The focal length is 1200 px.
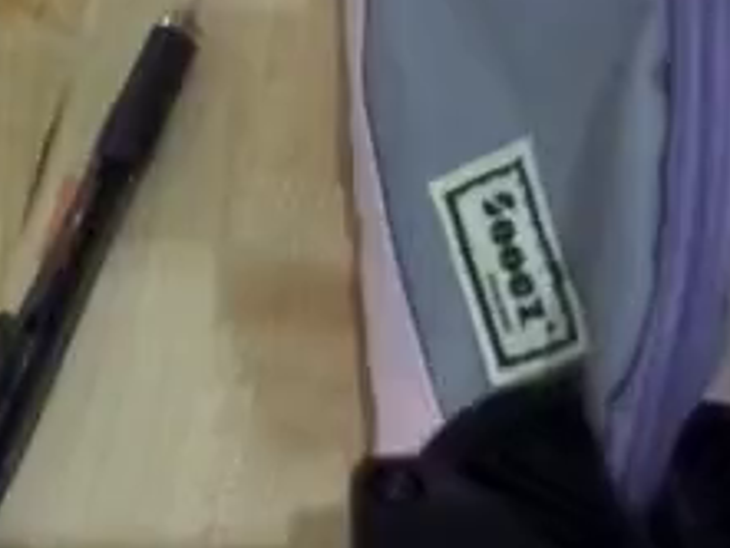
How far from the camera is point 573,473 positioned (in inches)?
6.38

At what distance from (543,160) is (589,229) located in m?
0.016

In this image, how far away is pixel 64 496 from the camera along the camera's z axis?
0.240 metres

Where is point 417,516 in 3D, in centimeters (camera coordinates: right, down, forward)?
(0.7, 3.0, 14.9)

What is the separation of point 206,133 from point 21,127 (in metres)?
0.041

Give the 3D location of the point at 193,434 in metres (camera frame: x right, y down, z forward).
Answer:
(-0.036, 0.033, 0.247)

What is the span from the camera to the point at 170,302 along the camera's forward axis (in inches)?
10.11

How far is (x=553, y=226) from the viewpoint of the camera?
0.624 feet

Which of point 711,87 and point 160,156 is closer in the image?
point 711,87

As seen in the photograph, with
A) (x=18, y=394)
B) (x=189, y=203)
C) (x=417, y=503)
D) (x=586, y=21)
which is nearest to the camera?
(x=417, y=503)

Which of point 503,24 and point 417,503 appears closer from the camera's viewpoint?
point 417,503

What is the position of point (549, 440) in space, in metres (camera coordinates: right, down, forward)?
(0.026, 0.023, 0.167)

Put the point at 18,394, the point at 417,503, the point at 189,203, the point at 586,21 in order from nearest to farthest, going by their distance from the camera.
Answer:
1. the point at 417,503
2. the point at 586,21
3. the point at 18,394
4. the point at 189,203

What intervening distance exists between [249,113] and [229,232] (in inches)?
1.16

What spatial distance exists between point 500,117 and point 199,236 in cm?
8.8

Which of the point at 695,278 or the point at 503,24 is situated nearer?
the point at 695,278

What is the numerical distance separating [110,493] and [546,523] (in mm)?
118

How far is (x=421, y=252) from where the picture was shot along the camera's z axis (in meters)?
0.208

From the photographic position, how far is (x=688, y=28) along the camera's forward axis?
0.569ft

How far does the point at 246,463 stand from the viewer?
9.67 inches

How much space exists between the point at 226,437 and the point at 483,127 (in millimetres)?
89

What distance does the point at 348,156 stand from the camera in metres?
0.273

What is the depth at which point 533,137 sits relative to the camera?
0.636ft
